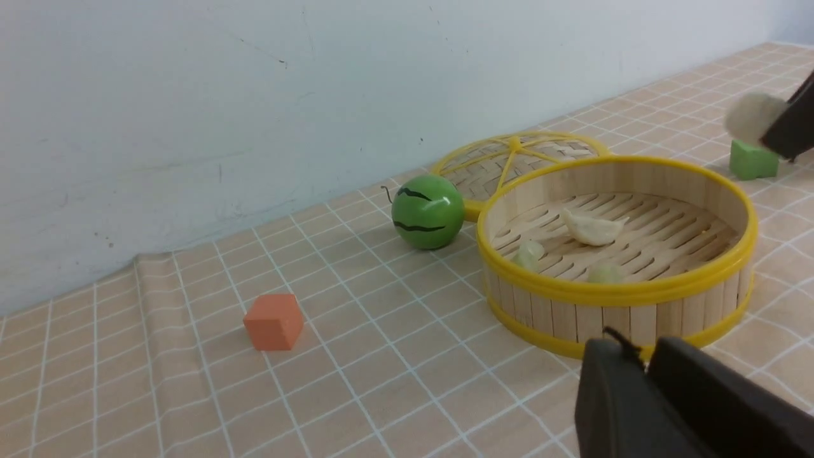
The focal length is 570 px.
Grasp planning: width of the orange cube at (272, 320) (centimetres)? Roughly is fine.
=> about 5cm
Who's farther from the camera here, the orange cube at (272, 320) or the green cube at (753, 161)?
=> the green cube
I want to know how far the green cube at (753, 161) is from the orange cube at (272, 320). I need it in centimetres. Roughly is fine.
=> about 51cm
